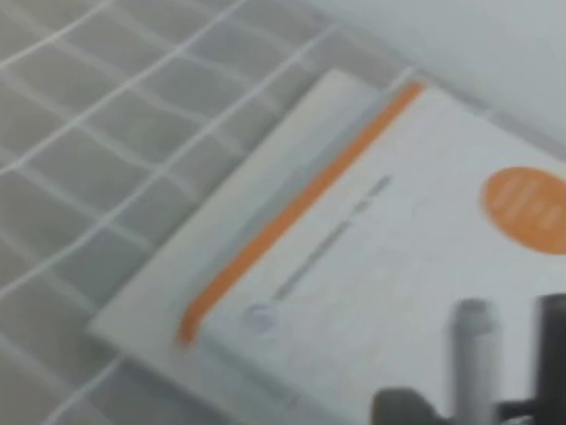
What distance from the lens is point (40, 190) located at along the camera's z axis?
386mm

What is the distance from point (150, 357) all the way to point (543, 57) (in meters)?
0.261

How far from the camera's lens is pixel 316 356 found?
0.331 metres

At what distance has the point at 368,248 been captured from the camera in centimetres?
37.6

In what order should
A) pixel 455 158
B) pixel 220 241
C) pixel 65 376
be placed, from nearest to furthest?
pixel 65 376 → pixel 220 241 → pixel 455 158

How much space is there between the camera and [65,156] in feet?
1.326

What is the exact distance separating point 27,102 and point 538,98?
0.835 feet

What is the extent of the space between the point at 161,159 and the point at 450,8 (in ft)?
0.575

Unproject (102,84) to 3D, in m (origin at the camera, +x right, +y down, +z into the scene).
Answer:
(-0.086, -0.061, 0.445)

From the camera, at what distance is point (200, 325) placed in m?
0.329

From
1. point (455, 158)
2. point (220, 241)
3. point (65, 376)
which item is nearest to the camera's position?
point (65, 376)

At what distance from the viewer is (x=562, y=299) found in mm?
218

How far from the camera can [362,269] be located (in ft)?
1.202

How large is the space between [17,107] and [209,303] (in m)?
0.149

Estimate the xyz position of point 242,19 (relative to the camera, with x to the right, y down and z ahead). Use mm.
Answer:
(-22, -103, 509)

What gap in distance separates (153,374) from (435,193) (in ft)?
0.493

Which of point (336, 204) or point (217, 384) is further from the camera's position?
point (336, 204)

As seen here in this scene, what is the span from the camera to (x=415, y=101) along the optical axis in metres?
0.454

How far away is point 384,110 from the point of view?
1.460 feet

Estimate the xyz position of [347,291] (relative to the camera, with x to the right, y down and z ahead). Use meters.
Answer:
(0.024, 0.030, 0.357)

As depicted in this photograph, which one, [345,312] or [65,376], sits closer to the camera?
[65,376]

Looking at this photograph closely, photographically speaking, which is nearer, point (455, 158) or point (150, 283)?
point (150, 283)
